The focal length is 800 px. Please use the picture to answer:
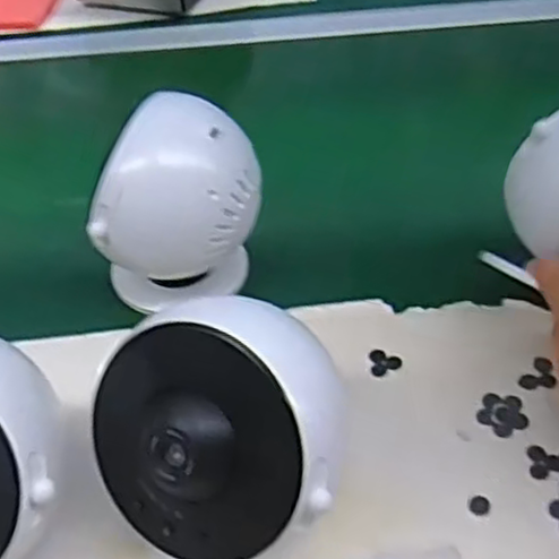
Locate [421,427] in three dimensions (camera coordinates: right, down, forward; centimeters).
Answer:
(7.5, 7.8, 43.3)

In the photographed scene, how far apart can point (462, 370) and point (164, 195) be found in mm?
192

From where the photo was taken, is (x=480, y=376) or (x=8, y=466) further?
(x=480, y=376)

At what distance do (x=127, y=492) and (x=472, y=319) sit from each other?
0.234 metres

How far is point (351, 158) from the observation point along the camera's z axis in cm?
115.9

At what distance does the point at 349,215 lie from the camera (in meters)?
1.176

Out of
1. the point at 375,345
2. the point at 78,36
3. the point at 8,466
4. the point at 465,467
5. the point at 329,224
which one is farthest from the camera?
the point at 329,224

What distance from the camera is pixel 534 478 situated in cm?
40.7

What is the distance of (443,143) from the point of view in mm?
1092

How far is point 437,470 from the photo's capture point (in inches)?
16.24

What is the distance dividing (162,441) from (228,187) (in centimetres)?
16.9

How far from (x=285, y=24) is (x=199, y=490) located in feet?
1.935

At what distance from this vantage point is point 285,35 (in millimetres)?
795

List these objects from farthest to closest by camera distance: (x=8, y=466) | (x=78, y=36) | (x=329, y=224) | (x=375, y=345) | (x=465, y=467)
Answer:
1. (x=329, y=224)
2. (x=78, y=36)
3. (x=375, y=345)
4. (x=465, y=467)
5. (x=8, y=466)

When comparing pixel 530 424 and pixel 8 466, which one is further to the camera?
pixel 530 424

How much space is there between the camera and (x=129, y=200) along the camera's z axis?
435mm

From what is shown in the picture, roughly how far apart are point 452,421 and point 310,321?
97 millimetres

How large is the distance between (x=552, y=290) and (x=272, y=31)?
0.488 metres

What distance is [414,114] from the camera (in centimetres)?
110.6

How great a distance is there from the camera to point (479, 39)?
3.415ft

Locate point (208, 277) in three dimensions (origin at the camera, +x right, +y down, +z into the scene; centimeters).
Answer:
(-4.6, -0.1, 51.8)

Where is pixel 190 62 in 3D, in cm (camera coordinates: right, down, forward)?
(-11.2, -27.4, 99.7)

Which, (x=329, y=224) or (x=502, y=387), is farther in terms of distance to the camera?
(x=329, y=224)
